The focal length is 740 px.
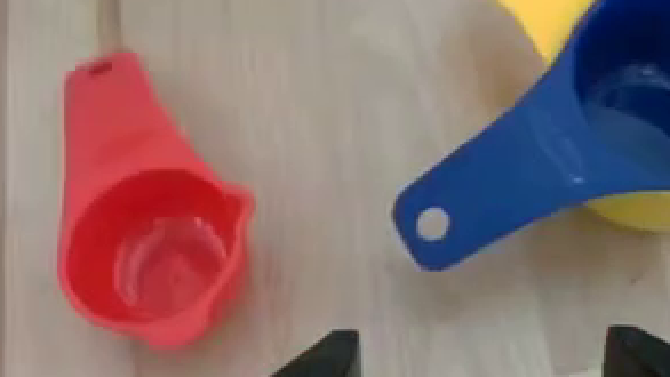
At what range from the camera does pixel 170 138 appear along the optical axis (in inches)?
10.31

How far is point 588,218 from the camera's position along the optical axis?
0.26m

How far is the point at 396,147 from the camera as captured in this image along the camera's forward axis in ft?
0.92

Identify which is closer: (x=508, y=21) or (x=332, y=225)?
(x=332, y=225)

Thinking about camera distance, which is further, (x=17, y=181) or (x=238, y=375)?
(x=17, y=181)

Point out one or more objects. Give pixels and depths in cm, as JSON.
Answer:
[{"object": "red cup", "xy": [149, 250], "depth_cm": 26.4}]

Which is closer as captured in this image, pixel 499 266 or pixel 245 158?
pixel 499 266

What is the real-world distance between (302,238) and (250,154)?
40 millimetres

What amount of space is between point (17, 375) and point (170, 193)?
81 mm

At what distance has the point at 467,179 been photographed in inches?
8.66

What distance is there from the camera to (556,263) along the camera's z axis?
25.3 cm

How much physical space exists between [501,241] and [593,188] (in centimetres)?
5.7

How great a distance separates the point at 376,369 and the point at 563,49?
0.391 ft

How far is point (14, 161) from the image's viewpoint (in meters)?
0.29

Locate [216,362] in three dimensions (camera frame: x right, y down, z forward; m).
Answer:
(-0.039, 0.059, 0.254)

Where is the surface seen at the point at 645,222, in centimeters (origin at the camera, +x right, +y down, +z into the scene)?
(10.7, 1.2, 24.7)

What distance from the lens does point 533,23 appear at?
239 mm

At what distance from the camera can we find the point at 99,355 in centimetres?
25.9
